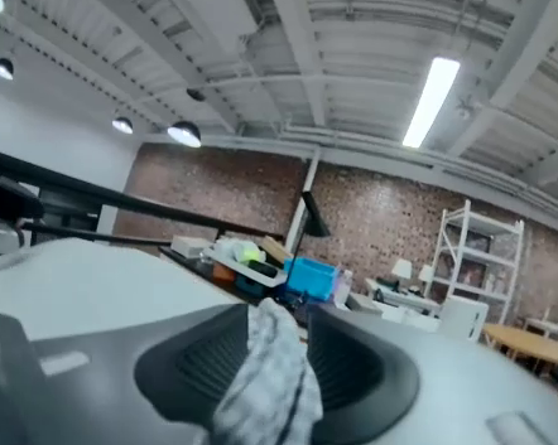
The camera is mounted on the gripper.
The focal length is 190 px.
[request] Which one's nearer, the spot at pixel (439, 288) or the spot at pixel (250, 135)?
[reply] The spot at pixel (439, 288)
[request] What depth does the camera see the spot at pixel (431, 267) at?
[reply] 1.85 meters
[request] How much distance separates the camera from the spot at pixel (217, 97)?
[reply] 2.93 meters
